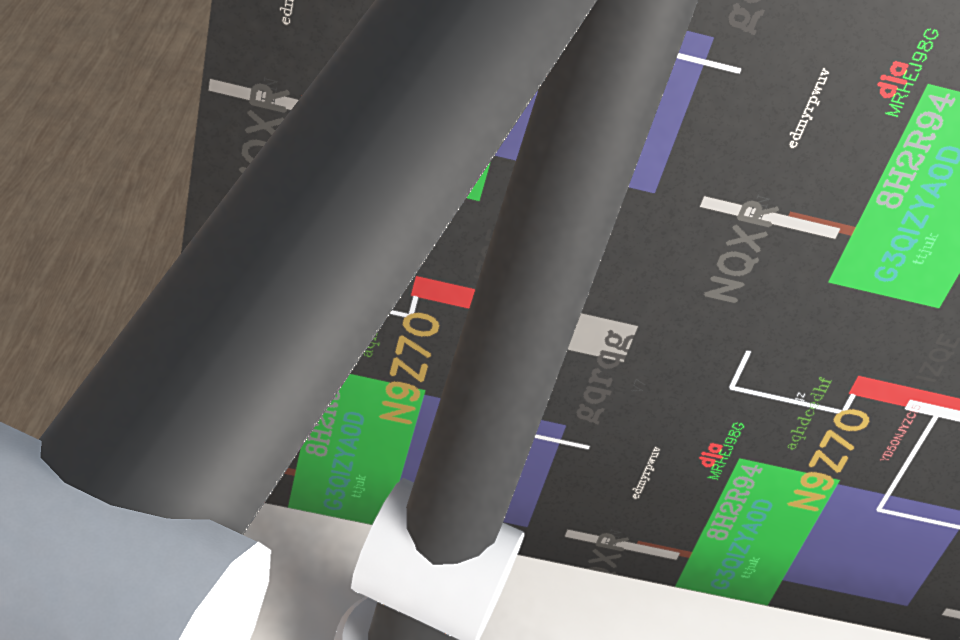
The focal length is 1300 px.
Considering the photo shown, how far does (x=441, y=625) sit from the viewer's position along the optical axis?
73.3 centimetres

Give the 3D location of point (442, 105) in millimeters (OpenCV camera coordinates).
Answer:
(-10, -58, 353)

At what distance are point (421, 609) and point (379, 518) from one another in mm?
56

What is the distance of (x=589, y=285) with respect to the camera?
63.4 cm

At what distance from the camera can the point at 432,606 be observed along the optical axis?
72.5 centimetres

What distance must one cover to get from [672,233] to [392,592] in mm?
315

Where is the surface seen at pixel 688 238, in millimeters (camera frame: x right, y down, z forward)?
(141, -55, 882)

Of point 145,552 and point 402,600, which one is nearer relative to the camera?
point 145,552

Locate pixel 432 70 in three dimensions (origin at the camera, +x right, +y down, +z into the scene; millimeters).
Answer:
(-13, -68, 354)

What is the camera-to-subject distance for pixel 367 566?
0.73 metres

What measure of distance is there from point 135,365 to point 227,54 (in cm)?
54.0

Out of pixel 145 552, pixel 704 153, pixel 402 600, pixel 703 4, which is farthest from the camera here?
pixel 704 153

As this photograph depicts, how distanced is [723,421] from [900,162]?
0.24m

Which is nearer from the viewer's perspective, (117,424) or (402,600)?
(117,424)

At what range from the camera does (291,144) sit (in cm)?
34.4

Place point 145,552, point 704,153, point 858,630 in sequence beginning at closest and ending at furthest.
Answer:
point 145,552 → point 704,153 → point 858,630

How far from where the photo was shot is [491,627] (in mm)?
873

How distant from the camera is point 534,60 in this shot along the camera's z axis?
37.7 cm

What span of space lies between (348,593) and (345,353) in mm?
561

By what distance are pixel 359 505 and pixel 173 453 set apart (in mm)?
762

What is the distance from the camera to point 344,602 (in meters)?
0.86

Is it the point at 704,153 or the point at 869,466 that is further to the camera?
the point at 869,466

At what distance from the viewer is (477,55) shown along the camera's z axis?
1.184 feet
